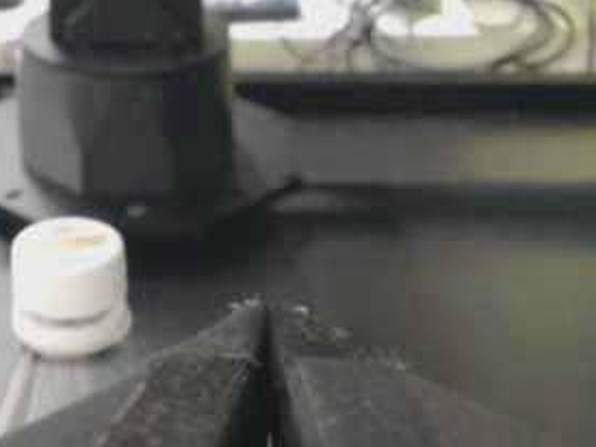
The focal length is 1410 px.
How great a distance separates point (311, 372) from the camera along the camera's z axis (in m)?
0.12

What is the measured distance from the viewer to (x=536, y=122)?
2.700 feet

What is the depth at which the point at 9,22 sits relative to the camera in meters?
0.99

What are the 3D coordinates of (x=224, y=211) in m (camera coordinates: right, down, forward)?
(-0.035, -0.006, 0.675)

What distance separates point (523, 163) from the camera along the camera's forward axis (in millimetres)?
774

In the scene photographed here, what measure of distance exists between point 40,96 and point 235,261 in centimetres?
12.0

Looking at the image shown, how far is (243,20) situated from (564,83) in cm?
25.0

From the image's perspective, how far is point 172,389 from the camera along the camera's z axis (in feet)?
0.39

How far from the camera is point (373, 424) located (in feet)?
0.36

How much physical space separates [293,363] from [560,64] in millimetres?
859

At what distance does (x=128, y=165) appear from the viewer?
0.66m

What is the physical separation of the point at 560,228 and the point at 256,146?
16.2cm

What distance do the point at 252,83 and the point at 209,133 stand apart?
143 millimetres

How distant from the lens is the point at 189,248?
26.13 inches

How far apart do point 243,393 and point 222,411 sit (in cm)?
1.2

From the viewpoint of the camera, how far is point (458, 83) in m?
0.83

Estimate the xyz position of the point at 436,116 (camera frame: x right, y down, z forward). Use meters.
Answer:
(0.080, -0.062, 0.823)

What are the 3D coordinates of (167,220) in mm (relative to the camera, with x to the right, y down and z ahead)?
(-61, -2, 663)
